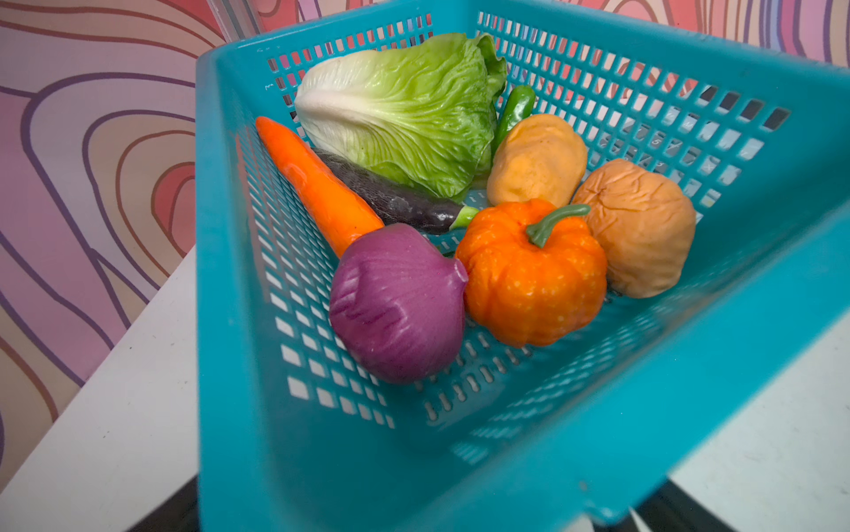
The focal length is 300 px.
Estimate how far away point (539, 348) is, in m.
0.172
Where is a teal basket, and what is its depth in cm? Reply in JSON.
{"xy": [205, 193], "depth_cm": 12.0}
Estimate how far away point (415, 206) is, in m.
0.231
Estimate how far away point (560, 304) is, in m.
0.137
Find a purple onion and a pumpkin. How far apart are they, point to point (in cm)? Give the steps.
Purple onion: pixel (395, 304), depth ≈ 12.9 cm
Pumpkin: pixel (529, 276), depth ≈ 13.8 cm
Gap across the image ≈ 6.2 cm
Depth gap = 13.8 - 12.9 = 0.9 cm
Straight-line distance = sqrt(gap across the image^2 + depth gap^2) = sqrt(6.2^2 + 0.9^2) = 6.3 cm
